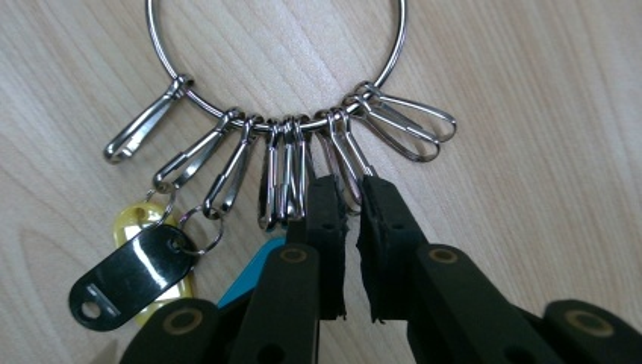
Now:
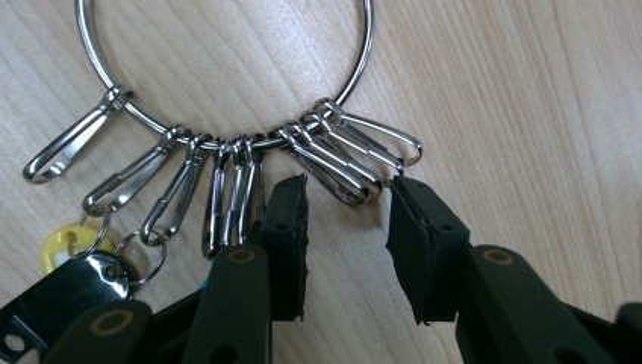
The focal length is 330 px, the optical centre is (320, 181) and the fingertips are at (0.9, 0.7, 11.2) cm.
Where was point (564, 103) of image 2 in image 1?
[589, 81]
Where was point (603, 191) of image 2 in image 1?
[633, 165]
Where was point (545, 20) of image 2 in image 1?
[567, 4]
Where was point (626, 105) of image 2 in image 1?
out of view
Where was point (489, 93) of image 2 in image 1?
[517, 73]
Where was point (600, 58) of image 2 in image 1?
[622, 36]
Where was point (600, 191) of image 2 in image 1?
[630, 165]
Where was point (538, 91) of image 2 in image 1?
[563, 70]
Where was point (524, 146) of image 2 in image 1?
[552, 123]
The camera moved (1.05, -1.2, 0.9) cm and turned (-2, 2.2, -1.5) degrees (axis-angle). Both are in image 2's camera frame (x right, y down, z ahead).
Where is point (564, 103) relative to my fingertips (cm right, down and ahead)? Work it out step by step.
Same point in image 1: (589, 81)
Lens distortion: small
With the camera's turn undone = (589, 81) rotated by (2, -2.2, 1.5) degrees = (574, 78)
Disparity in y = 78 - 103 = -25 px
Pixels from centre = 78 - 181 = -103 px
Depth = (focal length * move down - pixels from centre * move ahead) / disparity = (330 * (-1.2) - (-103) * 0.9) / (-25) = (-396 - (-92.7)) / (-25) = -303.3 / (-25) = 12.1 cm
Right of the camera = (x - centre x) * depth / focal length = (564 - 320) * 12.1 / 330 = 8.9 cm
Down from the camera = (y - centre y) * depth / focal length = (103 - 181) * 12.1 / 330 = -2.9 cm
Offset = (right, down, depth) - fingertips = (8.9, -2.9, 12.1) - (0.9, 0.7, 11.2) = (8.0, -3.6, 0.9) cm
Between the fingers? no
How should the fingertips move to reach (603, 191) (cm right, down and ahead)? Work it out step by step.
Same point in image 1: (633, 165)
Lens distortion: small
With the camera's turn undone = (633, 165) rotated by (2, -2.2, 1.5) degrees = (611, 162)
Disparity in y = 162 - 191 = -29 px
Pixels from centre = 162 - 181 = -19 px
Depth = (focal length * move down - pixels from centre * move ahead) / disparity = (330 * (-1.2) - (-19) * 0.9) / (-29) = (-396 - (-17.1)) / (-29) = -378.9 / (-29) = 13.1 cm
Right of the camera = (x - centre x) * depth / focal length = (603 - 320) * 13.1 / 330 = 11.2 cm
Down from the camera = (y - centre y) * depth / focal length = (191 - 181) * 13.1 / 330 = 0.4 cm
Offset = (right, down, depth) - fingertips = (11.2, 0.4, 13.1) - (0.9, 0.7, 11.2) = (10.3, -0.3, 1.9) cm
Between the fingers? no
